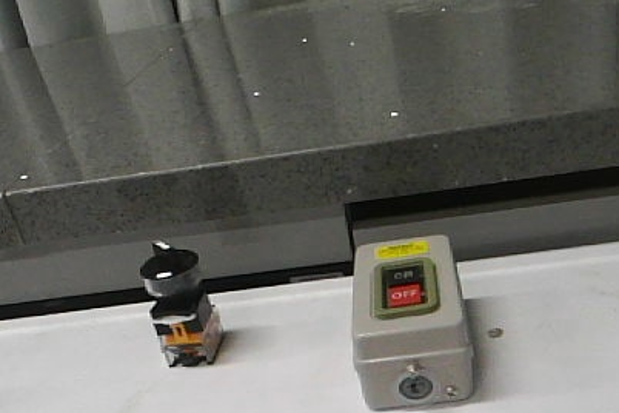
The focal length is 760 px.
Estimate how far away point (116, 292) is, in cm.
55.0
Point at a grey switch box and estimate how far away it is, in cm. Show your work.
Location: (413, 349)
Opposite edges: (353, 330), (466, 315)
Size in pixels = sqrt((466 - 353)**2 + (330 - 315)**2) = 114 px
Actual size ~ 5.6 cm
Depth = focal length * actual size / size in pixels = 760 * 5.6 / 114 = 37.3 cm
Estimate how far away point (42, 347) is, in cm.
51.6
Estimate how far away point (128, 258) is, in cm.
53.3
